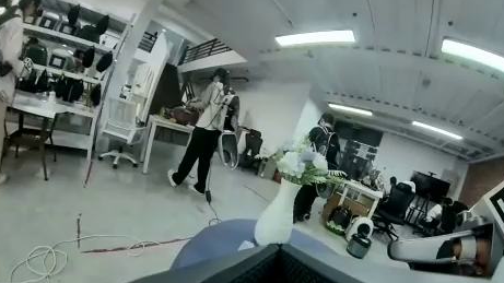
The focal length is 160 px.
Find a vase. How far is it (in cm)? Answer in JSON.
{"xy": [274, 217], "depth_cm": 41.4}
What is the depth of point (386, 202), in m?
2.87
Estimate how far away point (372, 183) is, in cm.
310.3
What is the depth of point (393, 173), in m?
4.30
